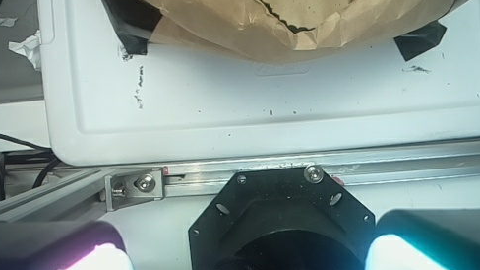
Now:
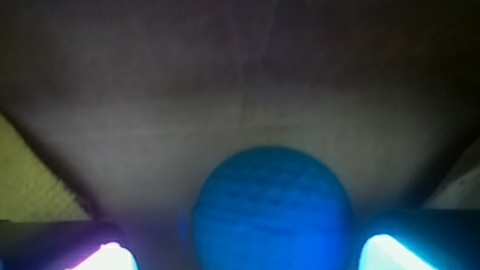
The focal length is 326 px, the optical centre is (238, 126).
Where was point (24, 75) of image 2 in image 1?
out of view
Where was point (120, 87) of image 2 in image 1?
out of view
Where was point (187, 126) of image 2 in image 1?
out of view
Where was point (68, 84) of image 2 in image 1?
out of view
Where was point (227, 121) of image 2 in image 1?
out of view
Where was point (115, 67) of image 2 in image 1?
out of view
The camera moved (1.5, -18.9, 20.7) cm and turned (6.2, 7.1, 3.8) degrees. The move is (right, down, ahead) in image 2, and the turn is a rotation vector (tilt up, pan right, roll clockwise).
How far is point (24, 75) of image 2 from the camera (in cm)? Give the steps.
In image 1: out of view, so can't triangulate
Depth ≈ 8.3 cm
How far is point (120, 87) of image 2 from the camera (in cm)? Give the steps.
In image 1: out of view, so can't triangulate
Depth ≈ 8.9 cm
